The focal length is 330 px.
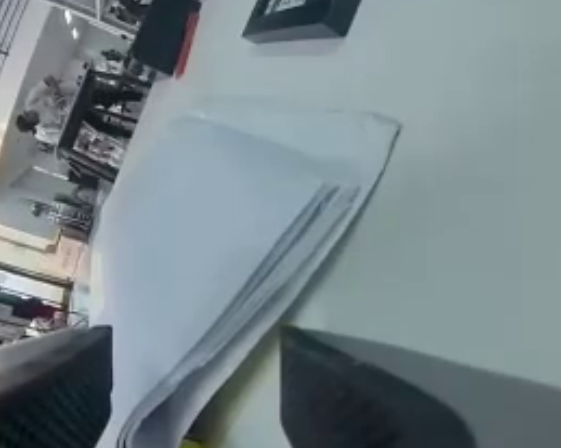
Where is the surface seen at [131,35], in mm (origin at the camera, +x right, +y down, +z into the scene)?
(-608, -803, 1141)

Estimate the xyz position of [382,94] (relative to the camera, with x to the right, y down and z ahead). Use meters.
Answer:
(0.042, -0.049, 0.125)

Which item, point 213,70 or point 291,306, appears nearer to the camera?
point 291,306

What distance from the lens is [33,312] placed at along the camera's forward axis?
3.00 meters

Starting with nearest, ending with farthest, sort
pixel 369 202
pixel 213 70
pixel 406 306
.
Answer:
pixel 406 306, pixel 369 202, pixel 213 70

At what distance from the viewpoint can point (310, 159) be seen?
15.1 centimetres

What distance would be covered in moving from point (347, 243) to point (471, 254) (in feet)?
0.15

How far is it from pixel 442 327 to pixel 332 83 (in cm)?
11.5

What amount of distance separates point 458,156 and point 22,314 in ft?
13.35

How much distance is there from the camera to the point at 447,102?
0.10m

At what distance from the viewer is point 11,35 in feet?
12.58

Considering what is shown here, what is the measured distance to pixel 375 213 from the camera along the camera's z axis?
0.12 m

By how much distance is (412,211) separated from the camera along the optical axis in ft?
0.34

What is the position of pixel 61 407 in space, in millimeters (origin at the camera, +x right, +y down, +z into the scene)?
(-50, 48, 65)

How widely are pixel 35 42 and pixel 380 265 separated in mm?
6660

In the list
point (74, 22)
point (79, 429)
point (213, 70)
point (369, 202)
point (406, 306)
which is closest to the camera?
point (79, 429)

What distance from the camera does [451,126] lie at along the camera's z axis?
0.10 meters

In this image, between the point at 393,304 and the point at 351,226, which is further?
the point at 351,226

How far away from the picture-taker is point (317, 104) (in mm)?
157

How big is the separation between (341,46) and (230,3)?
25.7cm

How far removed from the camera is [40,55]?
423.5 cm

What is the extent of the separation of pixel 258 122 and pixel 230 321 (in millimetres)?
122

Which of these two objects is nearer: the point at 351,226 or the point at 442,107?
the point at 442,107
